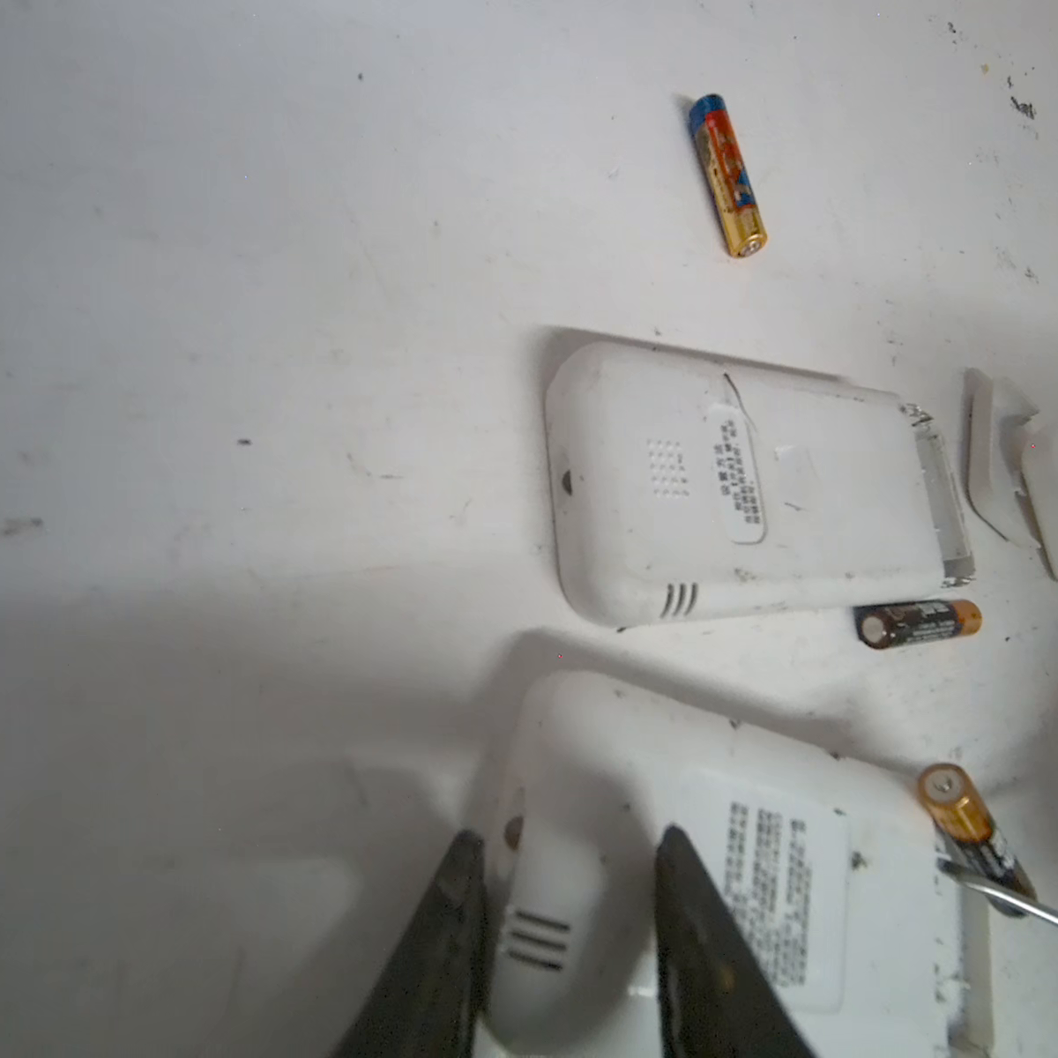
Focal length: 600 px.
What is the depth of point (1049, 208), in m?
0.301
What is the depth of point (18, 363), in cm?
8.4
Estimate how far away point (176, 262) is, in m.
0.097
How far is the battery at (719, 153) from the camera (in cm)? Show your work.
Actual size ≈ 4.3 cm
Edge pixels: (701, 97), (751, 253)
Apparent size = √((751 − 701)² + (253 − 97)²) = 164 px
Distance from the camera = focal length × actual size ÷ apparent size = 600 × 4.3 ÷ 164 = 15.7 cm
